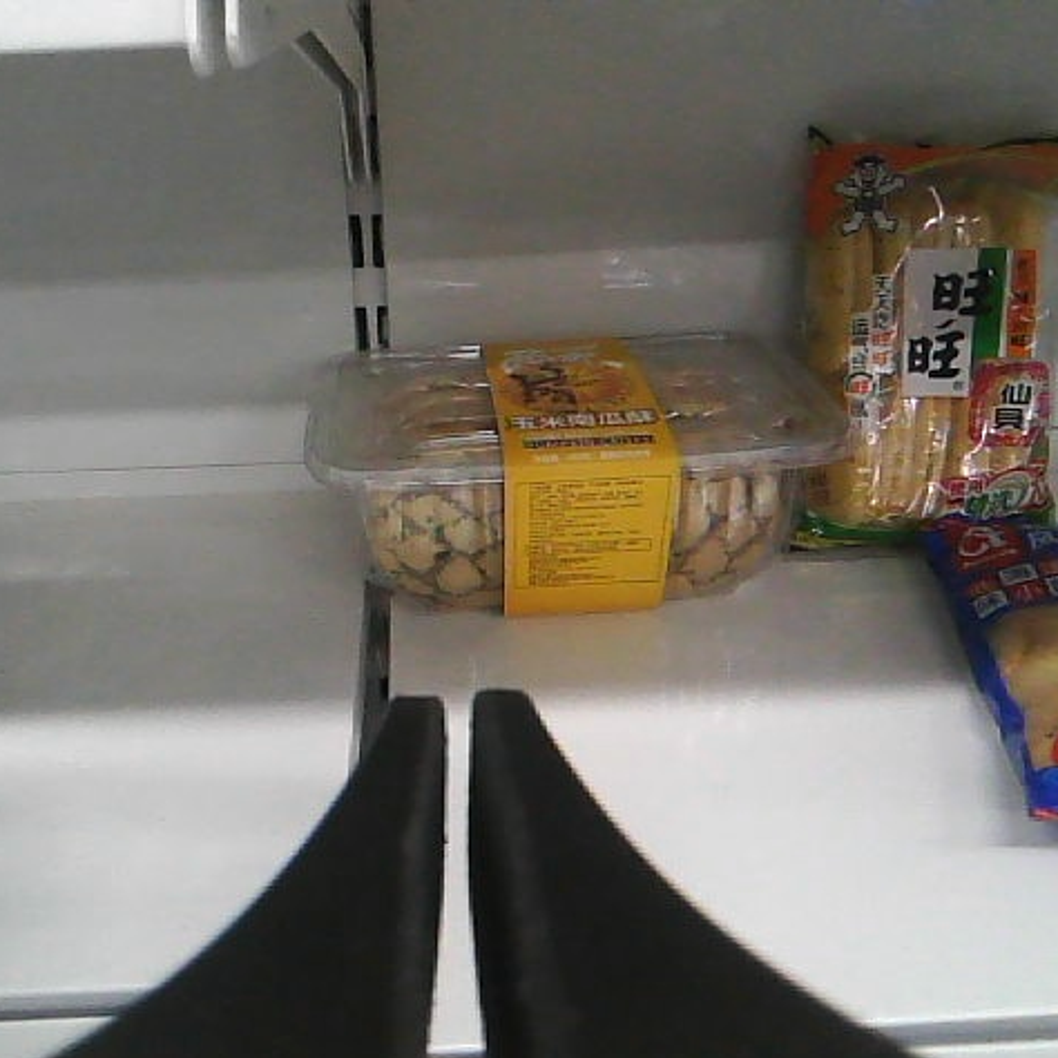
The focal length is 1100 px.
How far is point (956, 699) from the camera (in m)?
0.45
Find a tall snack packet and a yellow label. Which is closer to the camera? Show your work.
Tall snack packet: pixel (925, 235), depth ≈ 52.9 cm
Yellow label: pixel (588, 440), depth ≈ 46.7 cm
Compare the depths: 46.7 < 52.9
Answer: yellow label
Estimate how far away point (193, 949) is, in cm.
35.9
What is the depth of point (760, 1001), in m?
0.07
